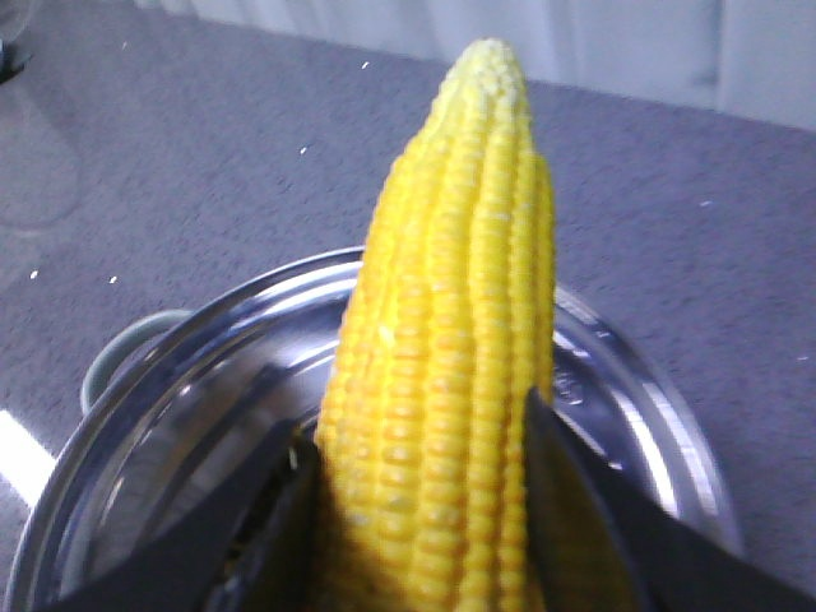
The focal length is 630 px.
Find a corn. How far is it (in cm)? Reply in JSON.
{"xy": [446, 334], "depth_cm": 10.1}
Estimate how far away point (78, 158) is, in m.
0.68
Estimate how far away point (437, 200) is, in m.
0.12
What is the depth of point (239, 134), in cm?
63.7
